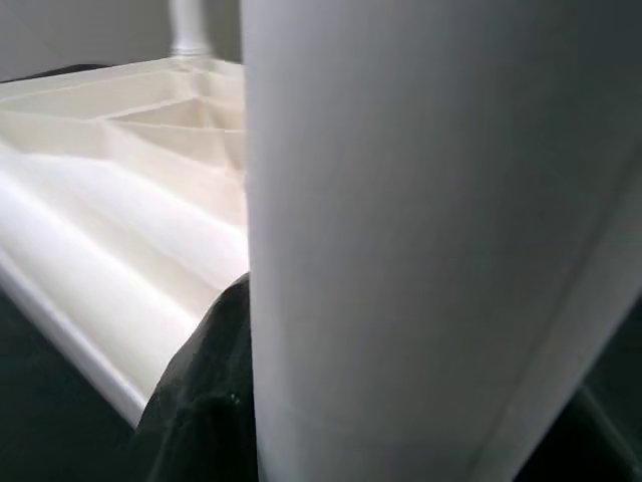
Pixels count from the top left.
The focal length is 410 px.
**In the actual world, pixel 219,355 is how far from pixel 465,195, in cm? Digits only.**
4.2

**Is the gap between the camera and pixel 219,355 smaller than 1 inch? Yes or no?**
no

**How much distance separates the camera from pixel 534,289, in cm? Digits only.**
5.2

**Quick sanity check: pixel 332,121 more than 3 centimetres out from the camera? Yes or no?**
yes

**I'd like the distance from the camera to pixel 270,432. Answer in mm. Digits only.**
62

